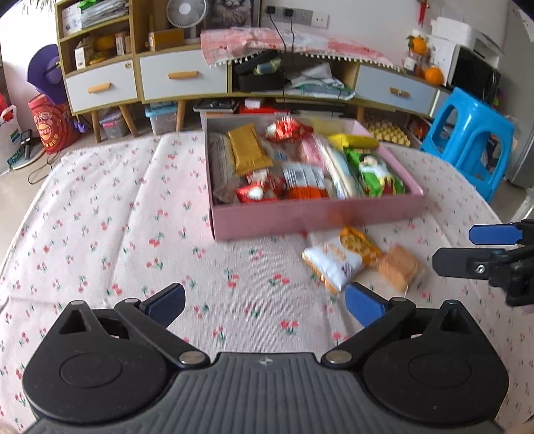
Question: The gold wafer bar stays put; if you carried the white biscuit packet at (330,265) there, would you move it right or left across the image?
Answer: Left.

Question: Which way in the image, up or down, should the robot move the red foil packet at (286,128) to put it at the orange cracker packet at (359,243)?
Answer: Down.

Question: In terms of the image's left and right, which way does the gold wafer bar go to reach the cartoon child?
Answer: Right.

